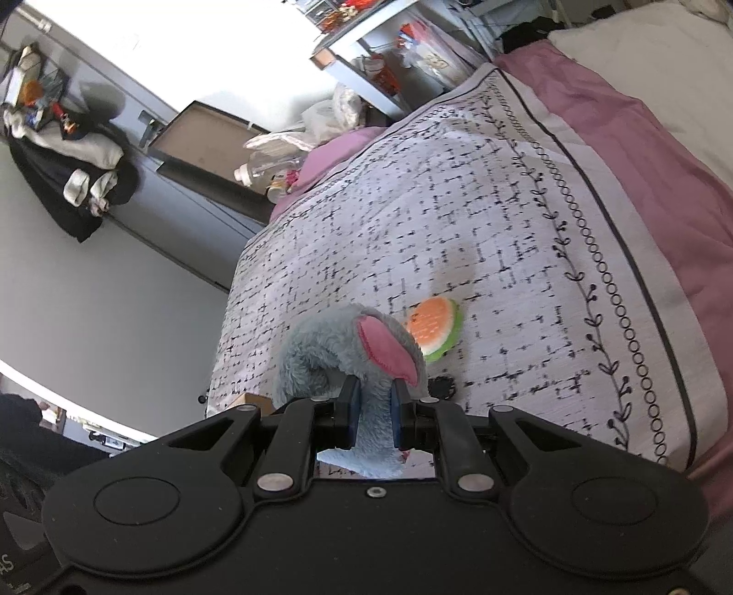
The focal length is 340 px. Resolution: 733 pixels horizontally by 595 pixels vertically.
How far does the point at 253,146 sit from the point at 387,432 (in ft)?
2.970

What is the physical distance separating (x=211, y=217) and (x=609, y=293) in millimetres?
1574

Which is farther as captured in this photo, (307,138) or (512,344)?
(307,138)

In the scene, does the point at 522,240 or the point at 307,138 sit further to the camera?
the point at 307,138

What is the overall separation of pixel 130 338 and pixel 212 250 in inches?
24.18

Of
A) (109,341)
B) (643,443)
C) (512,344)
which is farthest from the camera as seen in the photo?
(109,341)

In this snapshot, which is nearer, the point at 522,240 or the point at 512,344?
the point at 512,344

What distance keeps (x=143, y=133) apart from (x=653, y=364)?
5.242ft

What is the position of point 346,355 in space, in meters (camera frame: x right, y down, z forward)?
(-0.013, 0.023, 0.147)

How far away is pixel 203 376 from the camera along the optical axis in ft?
5.096

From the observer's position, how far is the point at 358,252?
514 mm

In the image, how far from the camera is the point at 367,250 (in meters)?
0.488

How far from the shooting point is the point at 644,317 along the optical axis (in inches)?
8.61

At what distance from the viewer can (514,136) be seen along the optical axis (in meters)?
0.411

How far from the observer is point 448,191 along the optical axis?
0.435 m

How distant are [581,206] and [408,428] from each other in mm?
320

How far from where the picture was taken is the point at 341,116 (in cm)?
80.3

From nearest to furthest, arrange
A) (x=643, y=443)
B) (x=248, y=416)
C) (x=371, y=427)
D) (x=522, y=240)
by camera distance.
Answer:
(x=248, y=416) < (x=371, y=427) < (x=643, y=443) < (x=522, y=240)

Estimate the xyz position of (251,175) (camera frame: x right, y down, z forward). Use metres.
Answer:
(-0.363, -0.369, 0.899)

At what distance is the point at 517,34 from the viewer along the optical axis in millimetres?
746

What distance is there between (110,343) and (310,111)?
4.212 ft

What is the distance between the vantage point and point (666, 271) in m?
0.212

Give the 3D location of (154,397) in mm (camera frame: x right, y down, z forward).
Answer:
(-1019, 437, 1286)
